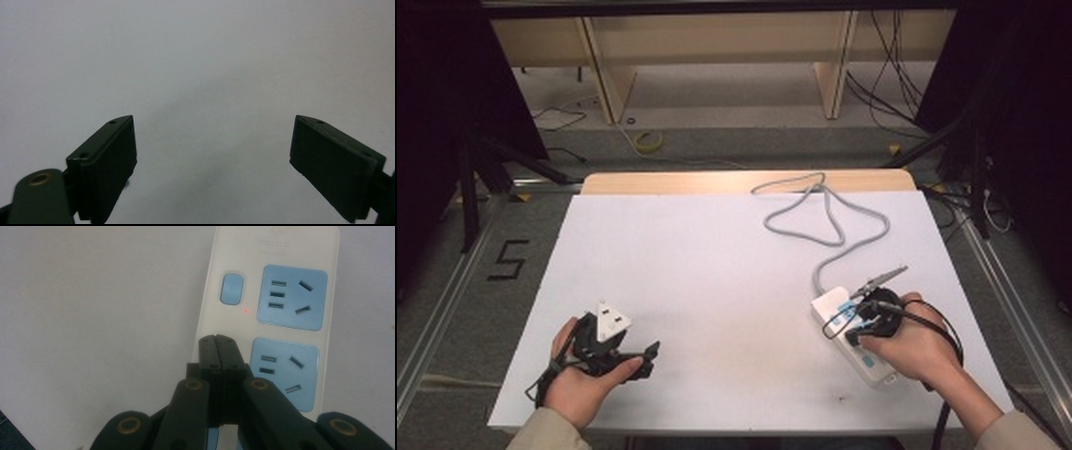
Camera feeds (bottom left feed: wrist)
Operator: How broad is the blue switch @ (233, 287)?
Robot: Approx. 1.2 cm
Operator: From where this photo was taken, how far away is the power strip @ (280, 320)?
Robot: Approx. 10.9 cm
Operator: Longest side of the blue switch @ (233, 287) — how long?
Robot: Approx. 1.8 cm
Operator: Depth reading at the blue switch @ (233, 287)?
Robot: Approx. 11.4 cm
